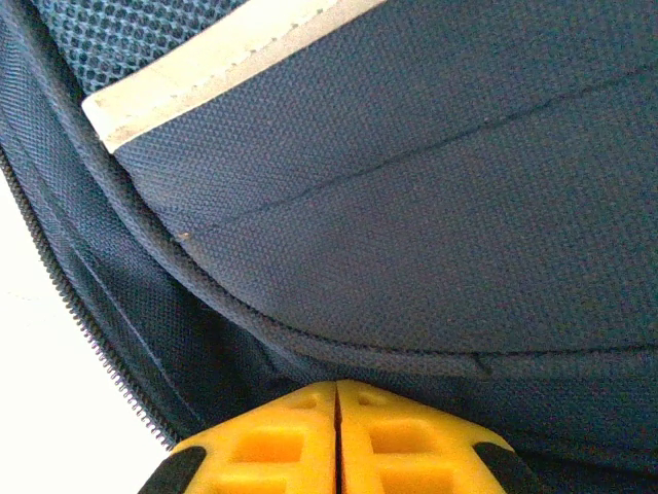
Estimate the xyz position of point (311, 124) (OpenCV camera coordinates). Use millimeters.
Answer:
(-3, -19, 62)

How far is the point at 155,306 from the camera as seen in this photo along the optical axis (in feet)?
0.290

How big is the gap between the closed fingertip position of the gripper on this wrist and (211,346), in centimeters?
3.2

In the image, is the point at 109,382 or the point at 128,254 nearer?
the point at 128,254

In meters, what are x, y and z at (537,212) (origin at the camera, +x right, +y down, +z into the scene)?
(0.032, -0.005, 0.061)

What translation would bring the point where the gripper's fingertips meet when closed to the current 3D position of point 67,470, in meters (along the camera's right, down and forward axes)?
(-0.112, 0.058, 0.072)

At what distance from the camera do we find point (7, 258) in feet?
0.488

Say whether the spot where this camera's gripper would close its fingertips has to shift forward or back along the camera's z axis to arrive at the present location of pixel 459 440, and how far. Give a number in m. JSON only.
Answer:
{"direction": "back", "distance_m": 0.030}

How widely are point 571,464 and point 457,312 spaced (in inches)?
1.47

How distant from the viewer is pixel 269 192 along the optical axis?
69 mm

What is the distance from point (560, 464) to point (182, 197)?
0.281ft

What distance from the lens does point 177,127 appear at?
0.067m

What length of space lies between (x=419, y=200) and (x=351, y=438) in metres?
0.040

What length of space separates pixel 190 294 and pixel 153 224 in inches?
0.88

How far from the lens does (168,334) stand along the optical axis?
8.8 centimetres

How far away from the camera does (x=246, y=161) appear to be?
0.066m

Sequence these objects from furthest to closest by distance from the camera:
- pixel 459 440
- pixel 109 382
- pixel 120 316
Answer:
1. pixel 109 382
2. pixel 120 316
3. pixel 459 440

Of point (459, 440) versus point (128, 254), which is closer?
point (459, 440)

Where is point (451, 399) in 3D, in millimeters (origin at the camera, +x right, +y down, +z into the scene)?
(23, 30, 77)

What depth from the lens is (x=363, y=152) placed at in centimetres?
6.3

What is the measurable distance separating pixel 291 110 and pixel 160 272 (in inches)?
1.96

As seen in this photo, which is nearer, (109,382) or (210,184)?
(210,184)

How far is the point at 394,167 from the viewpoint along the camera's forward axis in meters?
0.063

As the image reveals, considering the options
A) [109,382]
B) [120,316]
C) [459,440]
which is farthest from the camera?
[109,382]

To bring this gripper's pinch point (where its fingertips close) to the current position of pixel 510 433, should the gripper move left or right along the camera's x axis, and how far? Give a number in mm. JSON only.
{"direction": "right", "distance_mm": 33}

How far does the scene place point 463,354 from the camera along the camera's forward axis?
0.071 meters

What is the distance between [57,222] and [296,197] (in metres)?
0.053
